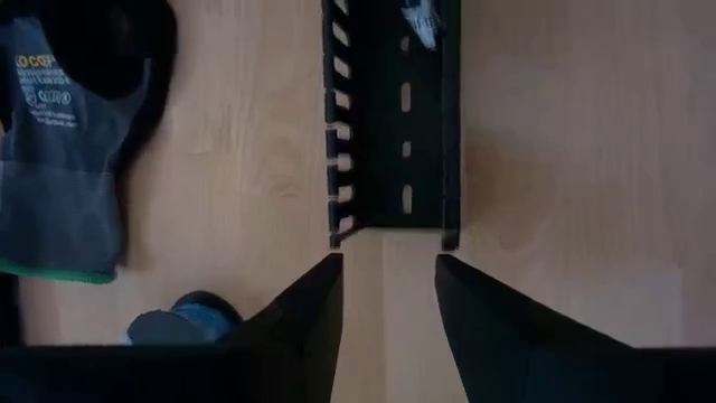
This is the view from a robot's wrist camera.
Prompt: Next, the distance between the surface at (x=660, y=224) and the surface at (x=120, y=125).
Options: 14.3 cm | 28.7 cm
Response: 28.7 cm

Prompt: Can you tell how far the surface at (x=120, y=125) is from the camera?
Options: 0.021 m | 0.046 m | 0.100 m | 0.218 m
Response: 0.218 m

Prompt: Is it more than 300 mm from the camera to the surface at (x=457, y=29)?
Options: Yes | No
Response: No

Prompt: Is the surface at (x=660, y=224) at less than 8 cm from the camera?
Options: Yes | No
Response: No

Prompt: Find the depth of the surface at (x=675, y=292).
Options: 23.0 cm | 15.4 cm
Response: 15.4 cm

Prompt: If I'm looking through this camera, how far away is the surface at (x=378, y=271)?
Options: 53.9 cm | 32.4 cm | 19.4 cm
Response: 19.4 cm

